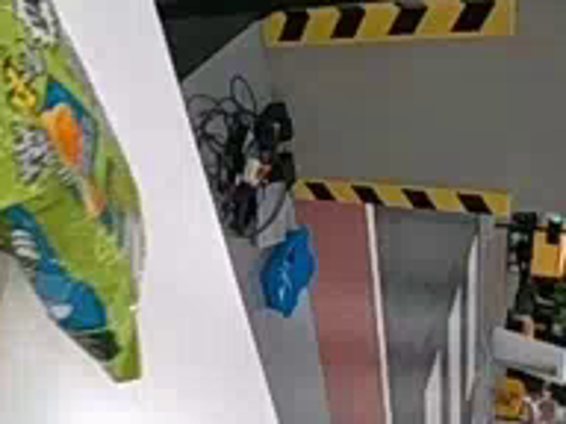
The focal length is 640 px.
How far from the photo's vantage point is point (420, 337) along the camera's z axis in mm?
5182

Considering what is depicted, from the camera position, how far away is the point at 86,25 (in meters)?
0.446

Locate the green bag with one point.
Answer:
(57,175)

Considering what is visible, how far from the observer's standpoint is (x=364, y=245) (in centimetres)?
358.9

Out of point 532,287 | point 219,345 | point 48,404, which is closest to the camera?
point 48,404

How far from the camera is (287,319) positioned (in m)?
2.678

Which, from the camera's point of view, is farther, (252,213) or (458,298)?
(458,298)

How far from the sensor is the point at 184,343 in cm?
61.1

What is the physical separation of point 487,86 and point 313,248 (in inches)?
43.28

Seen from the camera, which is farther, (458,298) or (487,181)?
(458,298)

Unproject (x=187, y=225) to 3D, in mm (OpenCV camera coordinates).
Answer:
(-91, 13, 597)

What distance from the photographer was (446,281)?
5942 mm

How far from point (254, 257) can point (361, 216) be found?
126.3 cm

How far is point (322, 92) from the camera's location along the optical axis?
7.641ft

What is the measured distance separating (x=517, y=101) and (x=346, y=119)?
0.551 metres

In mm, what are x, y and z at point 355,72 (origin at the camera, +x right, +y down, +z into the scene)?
(235, -474, 2252)

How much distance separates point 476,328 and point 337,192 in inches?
232.74

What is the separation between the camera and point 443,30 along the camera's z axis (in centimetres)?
201.5
